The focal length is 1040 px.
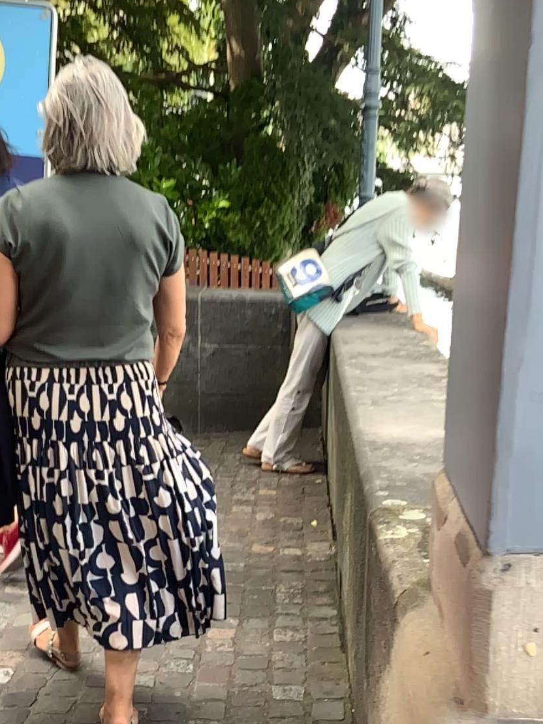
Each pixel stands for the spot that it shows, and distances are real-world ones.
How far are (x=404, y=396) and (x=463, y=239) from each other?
1.86 meters

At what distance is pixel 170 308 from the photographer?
2673mm

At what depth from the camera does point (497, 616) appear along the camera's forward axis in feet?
4.49

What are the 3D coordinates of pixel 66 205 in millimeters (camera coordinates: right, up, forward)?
(-464, 354, 2379)

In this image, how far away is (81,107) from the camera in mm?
2400

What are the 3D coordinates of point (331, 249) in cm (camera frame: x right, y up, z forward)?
(28, 53, 498)

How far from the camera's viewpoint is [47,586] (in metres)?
2.55

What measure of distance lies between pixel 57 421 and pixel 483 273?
1224 mm

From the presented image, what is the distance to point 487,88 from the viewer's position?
154 centimetres

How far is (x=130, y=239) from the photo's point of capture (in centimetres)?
247

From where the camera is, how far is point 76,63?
8.05 ft

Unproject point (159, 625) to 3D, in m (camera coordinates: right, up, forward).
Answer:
(-0.28, -0.66, 2.55)

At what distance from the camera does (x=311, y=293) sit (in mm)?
4936

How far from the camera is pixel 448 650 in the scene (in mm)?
1442
